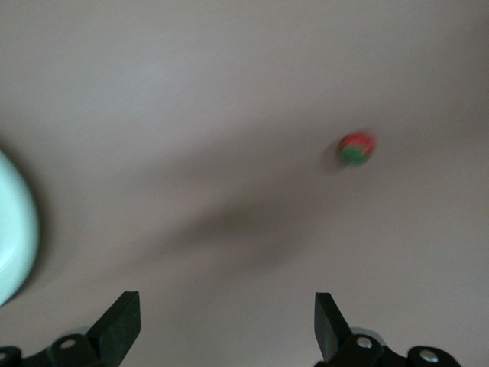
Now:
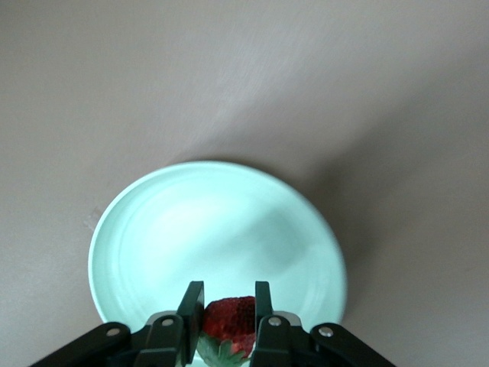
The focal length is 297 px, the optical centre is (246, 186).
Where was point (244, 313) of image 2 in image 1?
moved
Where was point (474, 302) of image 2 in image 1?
[159, 276]
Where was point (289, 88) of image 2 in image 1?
[27, 66]
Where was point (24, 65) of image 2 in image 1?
out of view
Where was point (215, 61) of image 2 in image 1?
out of view
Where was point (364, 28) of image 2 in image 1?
[99, 42]
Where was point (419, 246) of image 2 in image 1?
[123, 225]
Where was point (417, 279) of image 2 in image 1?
[118, 251]
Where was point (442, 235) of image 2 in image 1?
[141, 219]
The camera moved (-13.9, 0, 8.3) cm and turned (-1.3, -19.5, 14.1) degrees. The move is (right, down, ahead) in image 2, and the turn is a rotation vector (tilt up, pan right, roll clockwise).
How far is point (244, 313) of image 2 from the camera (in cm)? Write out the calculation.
In image 1: it moved, so can't triangulate
Estimated depth: about 15.1 cm
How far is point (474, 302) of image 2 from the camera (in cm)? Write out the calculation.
In image 1: (159, 276)
Lens distortion: small
With the camera's turn undone = (159, 276) rotated by (1.3, 19.5, -14.1) degrees = (284, 272)
Parallax in x = 284 - 474 = -190 px
Pixels from centre = 284 - 246 = 38 px
Depth = (focal length * move right - pixels from centre * move ahead) / parallax = (297 * (-13.9) - 38 * 8.3) / (-190) = (-4128.3 - 315.4) / (-190) = -4443.7 / (-190) = 23.4 cm
